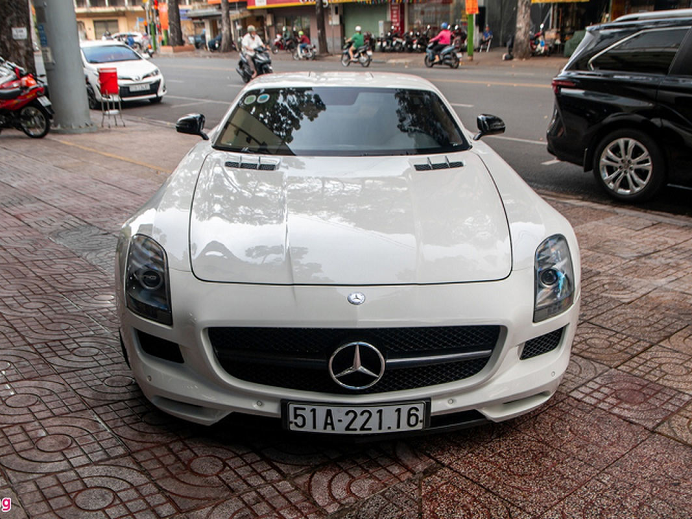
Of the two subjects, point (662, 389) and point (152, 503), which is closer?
point (152, 503)

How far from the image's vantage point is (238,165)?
153 inches

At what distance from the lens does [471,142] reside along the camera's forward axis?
440 cm

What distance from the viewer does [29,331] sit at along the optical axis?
4.26m

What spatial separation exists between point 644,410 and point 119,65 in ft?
53.8

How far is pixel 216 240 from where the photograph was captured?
306cm

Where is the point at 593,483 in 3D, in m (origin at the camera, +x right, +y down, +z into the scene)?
(0.99, 0.90, 2.82)

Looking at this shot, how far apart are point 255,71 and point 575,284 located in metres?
20.4

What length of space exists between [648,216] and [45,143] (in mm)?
9517

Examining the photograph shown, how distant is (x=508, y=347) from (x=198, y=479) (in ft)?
4.44

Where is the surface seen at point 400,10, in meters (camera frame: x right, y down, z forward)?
(3.14, -14.34, 40.84)

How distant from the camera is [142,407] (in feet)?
11.2

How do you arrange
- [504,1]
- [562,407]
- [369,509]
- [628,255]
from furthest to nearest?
[504,1]
[628,255]
[562,407]
[369,509]

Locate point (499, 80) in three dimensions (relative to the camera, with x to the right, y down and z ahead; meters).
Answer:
(4.35, -5.06, 20.03)

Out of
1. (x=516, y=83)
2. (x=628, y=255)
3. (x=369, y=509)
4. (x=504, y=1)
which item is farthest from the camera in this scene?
(x=504, y=1)

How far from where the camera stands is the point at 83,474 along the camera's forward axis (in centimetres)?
286

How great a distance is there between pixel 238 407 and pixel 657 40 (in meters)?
5.95

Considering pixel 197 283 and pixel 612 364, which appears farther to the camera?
pixel 612 364

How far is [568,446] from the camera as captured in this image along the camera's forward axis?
3088 mm

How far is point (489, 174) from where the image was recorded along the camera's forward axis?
12.5ft

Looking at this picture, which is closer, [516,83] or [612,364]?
[612,364]

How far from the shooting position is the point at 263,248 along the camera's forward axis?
298 cm

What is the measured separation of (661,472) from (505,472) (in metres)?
0.64
